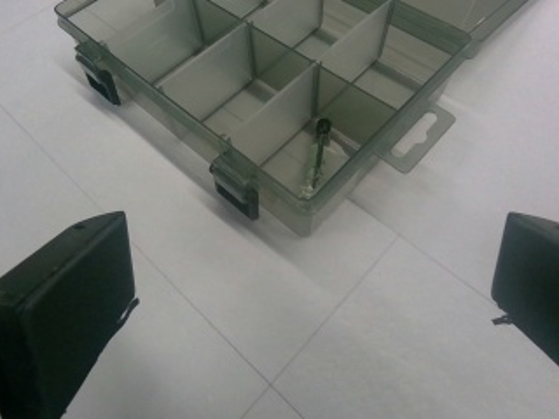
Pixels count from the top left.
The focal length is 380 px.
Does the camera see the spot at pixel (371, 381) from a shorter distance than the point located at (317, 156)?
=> yes
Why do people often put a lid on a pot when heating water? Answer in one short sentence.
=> A lid keeps the heat in, so the water boils sooner.
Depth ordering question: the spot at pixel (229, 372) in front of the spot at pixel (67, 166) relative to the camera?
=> yes
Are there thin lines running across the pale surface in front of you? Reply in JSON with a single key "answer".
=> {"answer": "yes"}
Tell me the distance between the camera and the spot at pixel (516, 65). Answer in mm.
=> The range from the camera to the spot at pixel (516, 65) is 235 mm.
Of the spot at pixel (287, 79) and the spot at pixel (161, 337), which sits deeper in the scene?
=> Seen from the camera, of the spot at pixel (287, 79) and the spot at pixel (161, 337) the further one is the spot at pixel (287, 79).
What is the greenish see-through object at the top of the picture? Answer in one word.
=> Box
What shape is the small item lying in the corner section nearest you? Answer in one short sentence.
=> It is long and thin, with a dark rounded end.
